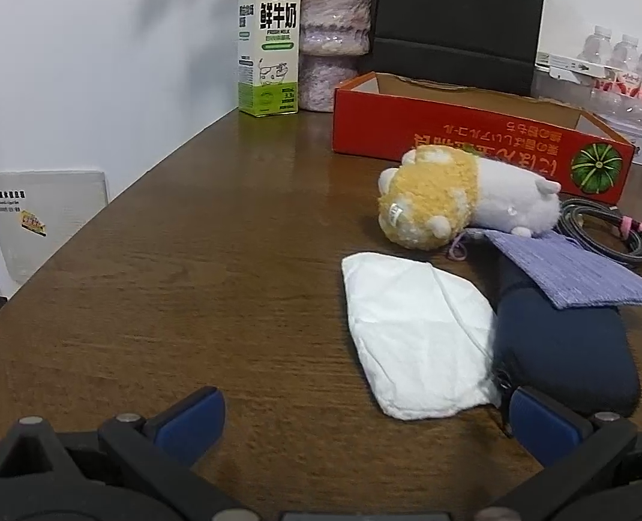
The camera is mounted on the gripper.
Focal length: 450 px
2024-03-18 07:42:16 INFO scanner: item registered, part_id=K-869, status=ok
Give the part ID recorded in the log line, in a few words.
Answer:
K-869
What's the z-distance of the pouch at (563, 349) from the camera? A rough figure will do.
Answer:
Approx. 7 in.
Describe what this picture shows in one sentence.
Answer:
A gripper's jaws are in front of a brown tabletop holding a plush toy, some soft pouches or cloths, a coiled cable, a red box and a carton.
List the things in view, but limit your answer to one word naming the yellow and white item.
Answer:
Plush
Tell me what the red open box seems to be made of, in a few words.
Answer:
Printed cardboard
Could you tell me how far apart point (545, 458) and the pouch at (563, 349) really are? A rough figure will do.
Answer:
Approx. 3 in.
For the log: distance between point (605, 157) and point (249, 119)? A rough figure will do.
Answer:
Approx. 19 in.
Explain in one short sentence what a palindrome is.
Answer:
A palindrome is a word or phrase that reads the same forwards and backwards.
